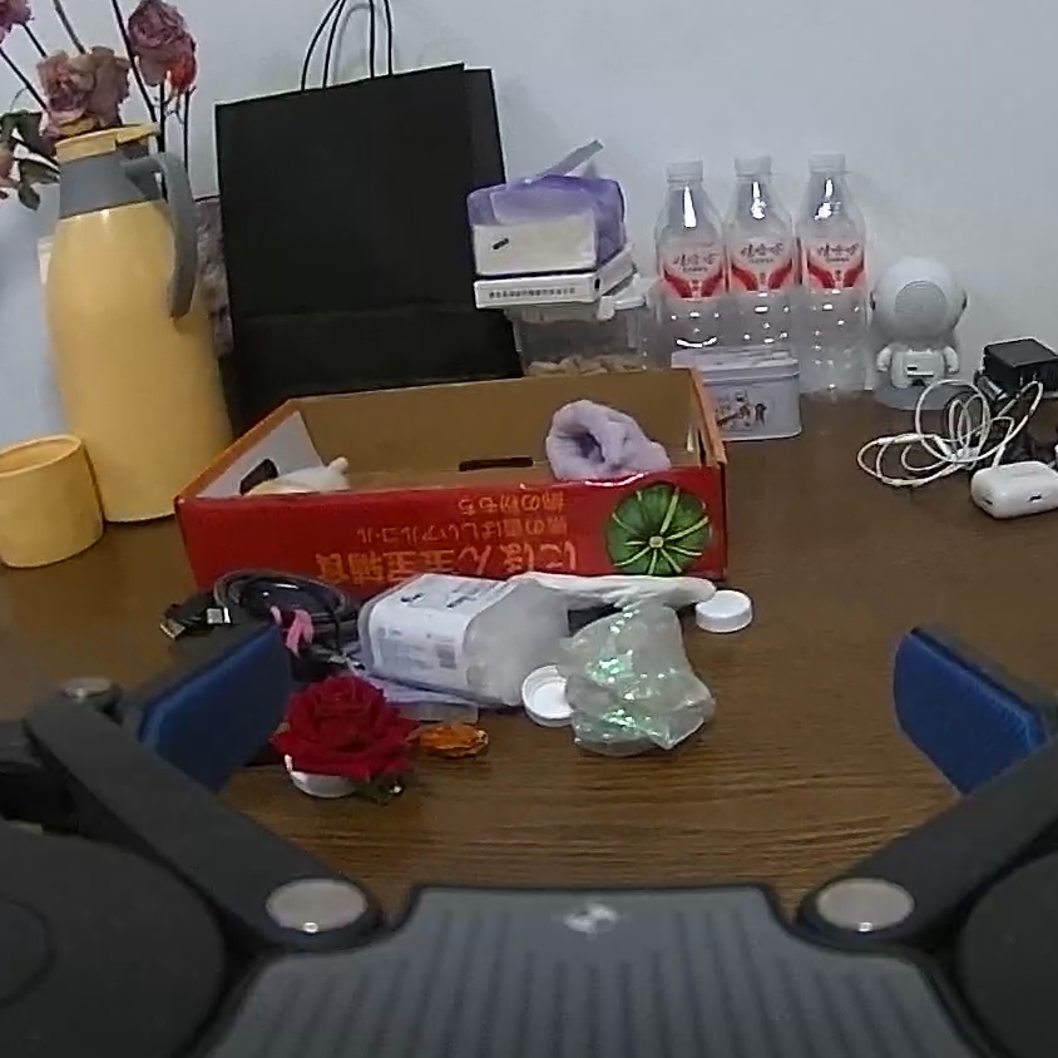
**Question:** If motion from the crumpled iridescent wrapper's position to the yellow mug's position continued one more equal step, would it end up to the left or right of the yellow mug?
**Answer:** left

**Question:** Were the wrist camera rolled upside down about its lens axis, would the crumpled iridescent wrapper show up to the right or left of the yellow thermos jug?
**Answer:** left

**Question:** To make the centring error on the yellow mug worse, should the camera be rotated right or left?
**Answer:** right

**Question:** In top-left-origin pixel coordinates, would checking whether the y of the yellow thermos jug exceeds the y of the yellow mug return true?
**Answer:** no

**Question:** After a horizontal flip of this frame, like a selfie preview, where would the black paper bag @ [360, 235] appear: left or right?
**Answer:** right

